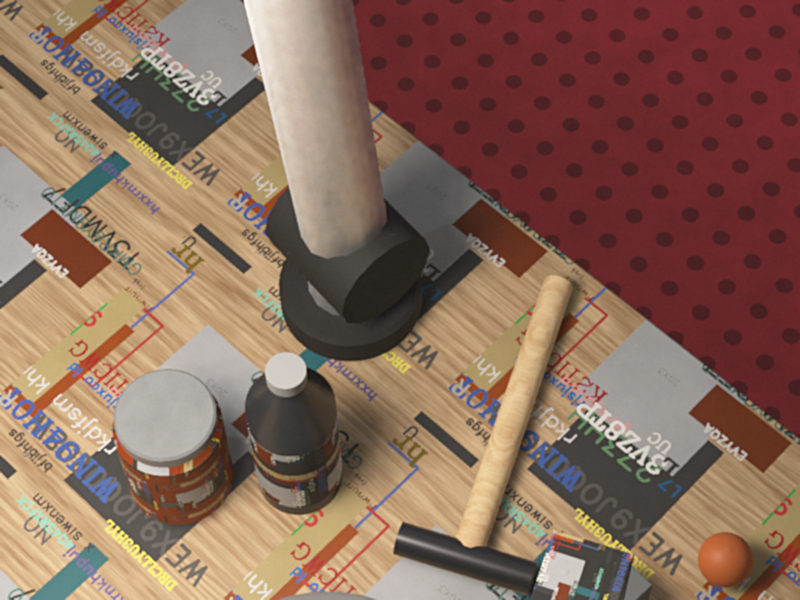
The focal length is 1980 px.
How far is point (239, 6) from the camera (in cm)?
183.9
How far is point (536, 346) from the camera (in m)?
1.629
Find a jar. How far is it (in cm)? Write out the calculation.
Location: (173, 446)
Edges: (119, 457), (225, 436)
Span in pixels = √((225 - 119)² + (457 - 436)²) = 108 px
Physical span ≈ 8.1 cm
Depth = focal length × physical span / span in pixels = 1980 × 8.1 / 108 = 148.5 cm
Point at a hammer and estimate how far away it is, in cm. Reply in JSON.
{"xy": [496, 465], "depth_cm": 157.6}
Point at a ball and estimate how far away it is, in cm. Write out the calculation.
Location: (725, 559)
Edges: (698, 560), (753, 560)
Span in pixels = 753 - 698 = 55 px
Physical span ≈ 4.2 cm
Depth = focal length × physical span / span in pixels = 1980 × 4.2 / 55 = 151.2 cm
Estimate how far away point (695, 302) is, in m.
2.578
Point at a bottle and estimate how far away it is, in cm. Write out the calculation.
Location: (294, 436)
Edges: (250, 440), (337, 426)
Span in pixels = √((337 - 250)² + (440 - 426)²) = 88 px
Physical span ≈ 6.6 cm
Depth = focal length × physical span / span in pixels = 1980 × 6.6 / 88 = 148.5 cm
